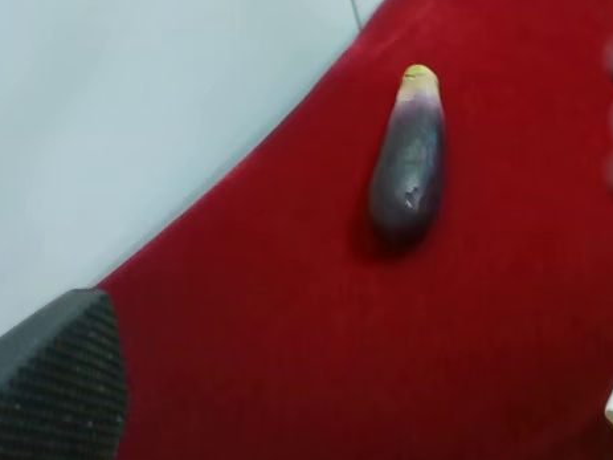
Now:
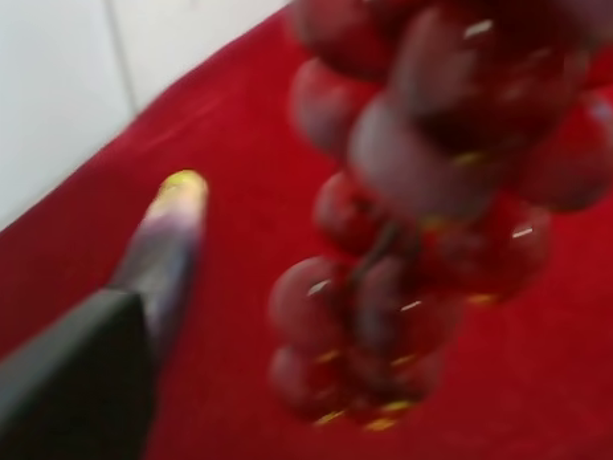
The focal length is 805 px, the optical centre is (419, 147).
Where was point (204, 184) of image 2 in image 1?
[434, 75]
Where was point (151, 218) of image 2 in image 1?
[401, 102]
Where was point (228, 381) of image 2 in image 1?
[490, 231]
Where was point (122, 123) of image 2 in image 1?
[352, 34]
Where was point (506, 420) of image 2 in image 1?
out of view
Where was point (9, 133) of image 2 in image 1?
[269, 47]
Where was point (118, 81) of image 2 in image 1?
out of view
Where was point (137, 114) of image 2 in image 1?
[362, 26]
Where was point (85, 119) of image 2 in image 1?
[323, 32]
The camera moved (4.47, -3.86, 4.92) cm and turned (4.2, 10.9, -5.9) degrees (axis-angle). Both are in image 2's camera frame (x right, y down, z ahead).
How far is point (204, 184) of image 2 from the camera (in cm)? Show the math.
Same point in image 1: (434, 75)
Lens distortion: small
Corrected for the turn = (434, 75) rotated by (-4.2, -10.9, 5.9) degrees = (284, 128)
Parallax in x = 284 - 204 = 80 px
Pixels from centre = 284 - 419 = -135 px
Depth = (focal length * move right - pixels from centre * move ahead) / parallax = (805 * 4.47 - (-135) * 4.92) / 80 = (3598.35 - (-664.2)) / 80 = 4262.55 / 80 = 53.3 cm
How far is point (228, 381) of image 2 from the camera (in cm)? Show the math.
Same point in image 1: (490, 231)
Lens distortion: small
Corrected for the turn = (490, 231) rotated by (-4.2, -10.9, 5.9) degrees = (324, 291)
Parallax in x = 324 - 228 = 96 px
Pixels from centre = 324 - 419 = -95 px
Depth = (focal length * move right - pixels from centre * move ahead) / parallax = (805 * 4.47 - (-95) * 4.92) / 96 = (3598.35 - (-467.4)) / 96 = 4065.75 / 96 = 42.4 cm
